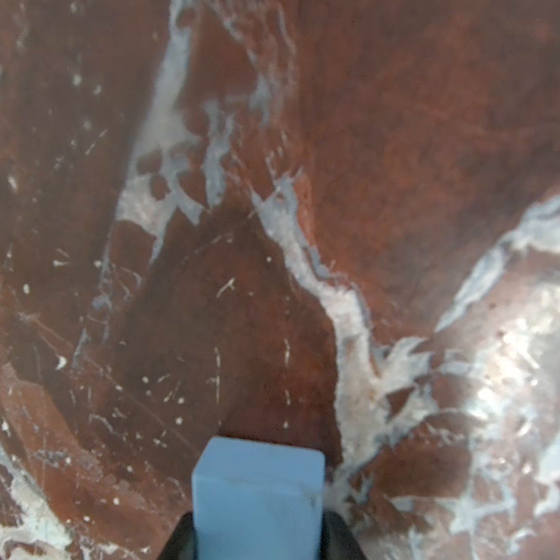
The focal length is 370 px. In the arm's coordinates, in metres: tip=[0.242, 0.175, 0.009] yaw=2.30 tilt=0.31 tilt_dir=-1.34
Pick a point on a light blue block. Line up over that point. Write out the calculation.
Light blue block: at (256, 533)
Spot straight below the gripper: (260, 527)
Error right in the picture ≈ 0.002 m
Error up in the picture ≈ 0.009 m
Picture right, in the arm's axes = (cos(yaw), sin(yaw)) = (cos(2.30), sin(2.30)) = (-0.666, 0.746)
Picture up, in the arm's axes = (-sin(yaw), cos(yaw)) = (-0.746, -0.666)
Move = error right × picture right + error up × picture up = 0.002 × (-0.666, 0.746) + 0.009 × (-0.746, -0.666) = (-0.008, -0.005) m
Goal = tip + move = (0.242, 0.175) + (-0.008, -0.005) = (0.234, 0.170) m
Distance to move = √((-0.008)² + (-0.005)²) = 0.009 m
Lined up to begin with (within 0.02 m)? 0.009 < 0.02, so yes
